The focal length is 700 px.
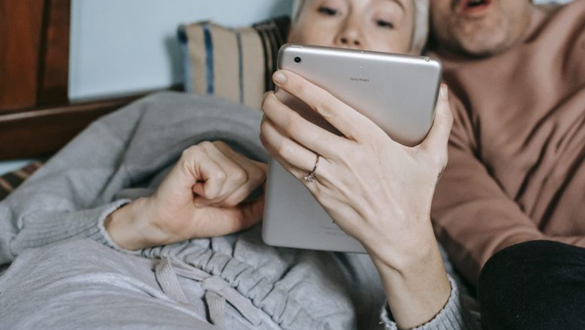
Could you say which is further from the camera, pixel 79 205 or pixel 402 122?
pixel 79 205

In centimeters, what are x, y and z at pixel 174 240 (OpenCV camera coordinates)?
(-17, 11, 103)

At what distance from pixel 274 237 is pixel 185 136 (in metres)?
0.31

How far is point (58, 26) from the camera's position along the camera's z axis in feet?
4.42

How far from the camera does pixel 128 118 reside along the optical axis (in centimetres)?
132

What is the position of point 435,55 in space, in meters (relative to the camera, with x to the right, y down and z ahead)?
(0.31, -0.24, 1.51)

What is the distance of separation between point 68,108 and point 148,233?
0.53 m

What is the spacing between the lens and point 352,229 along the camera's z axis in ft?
2.71

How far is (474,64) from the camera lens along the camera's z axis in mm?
1442

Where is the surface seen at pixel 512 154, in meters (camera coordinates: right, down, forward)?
(0.43, -0.02, 1.34)

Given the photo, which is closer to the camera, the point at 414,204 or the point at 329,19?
the point at 414,204

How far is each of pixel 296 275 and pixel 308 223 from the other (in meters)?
0.10

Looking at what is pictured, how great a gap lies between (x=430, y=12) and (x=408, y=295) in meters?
0.80

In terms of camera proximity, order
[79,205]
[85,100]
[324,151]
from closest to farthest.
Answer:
[324,151]
[79,205]
[85,100]

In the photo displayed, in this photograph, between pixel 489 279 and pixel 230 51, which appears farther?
pixel 230 51

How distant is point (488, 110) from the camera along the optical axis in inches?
54.2

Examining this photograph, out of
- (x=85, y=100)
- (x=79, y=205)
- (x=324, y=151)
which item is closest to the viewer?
(x=324, y=151)

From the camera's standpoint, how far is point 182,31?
149cm

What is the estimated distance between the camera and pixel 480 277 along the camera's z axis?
2.89 feet

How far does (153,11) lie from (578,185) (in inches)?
37.0

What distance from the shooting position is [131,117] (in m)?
1.32

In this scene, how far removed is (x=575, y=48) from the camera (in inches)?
54.6

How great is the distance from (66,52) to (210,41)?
0.29 metres
